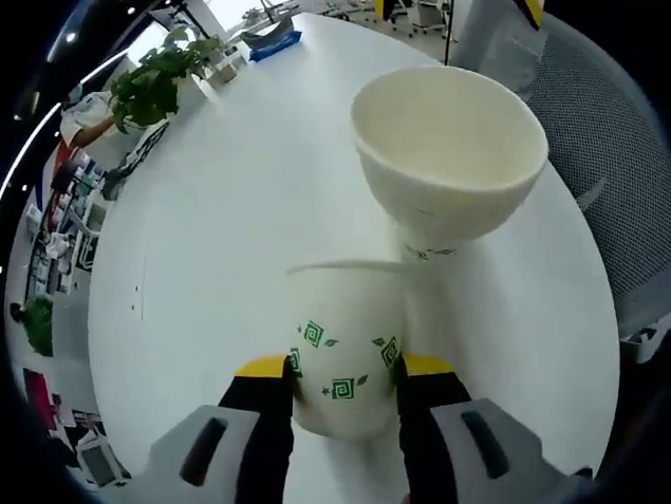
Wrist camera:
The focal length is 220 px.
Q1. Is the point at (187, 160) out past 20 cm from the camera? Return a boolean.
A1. True

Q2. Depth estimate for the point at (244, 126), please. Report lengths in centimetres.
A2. 29.9 cm

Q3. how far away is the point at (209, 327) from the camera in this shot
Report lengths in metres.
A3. 0.189 m

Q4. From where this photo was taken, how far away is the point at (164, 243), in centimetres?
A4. 26.4 cm

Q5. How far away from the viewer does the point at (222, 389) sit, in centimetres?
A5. 16.3 cm

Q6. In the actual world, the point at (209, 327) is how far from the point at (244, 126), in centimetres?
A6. 29.9 cm

